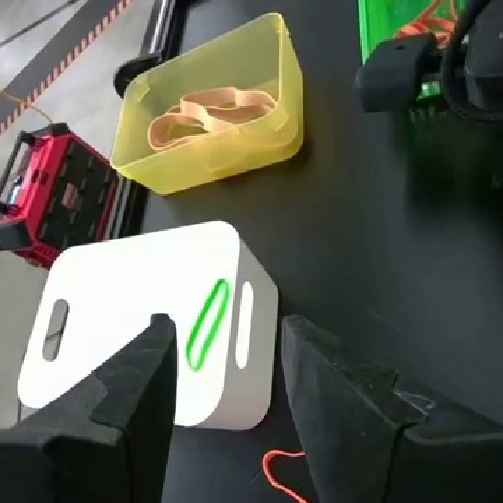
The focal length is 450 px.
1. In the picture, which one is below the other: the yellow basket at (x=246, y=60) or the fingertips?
The fingertips.
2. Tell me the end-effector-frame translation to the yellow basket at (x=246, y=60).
Right by 1.8 in / up by 3.3 in / forward by 15.5 in.
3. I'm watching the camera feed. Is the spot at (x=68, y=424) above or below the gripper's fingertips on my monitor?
Below.
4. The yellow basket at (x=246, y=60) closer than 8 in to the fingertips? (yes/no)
No.
